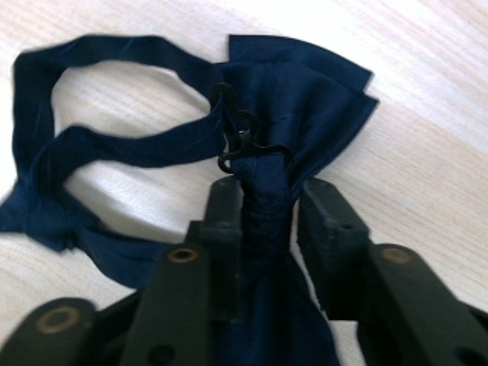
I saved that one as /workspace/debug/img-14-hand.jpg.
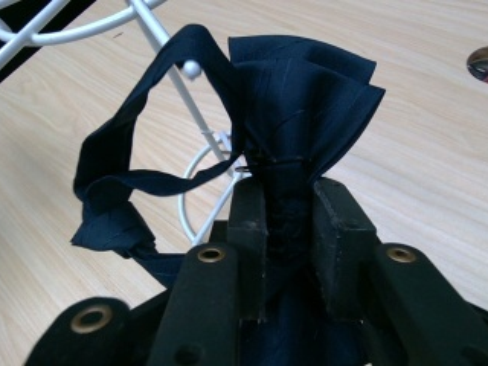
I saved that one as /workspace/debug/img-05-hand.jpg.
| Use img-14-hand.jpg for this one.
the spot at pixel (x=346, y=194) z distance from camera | 13.0 centimetres |
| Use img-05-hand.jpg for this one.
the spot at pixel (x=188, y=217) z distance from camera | 30.8 centimetres |
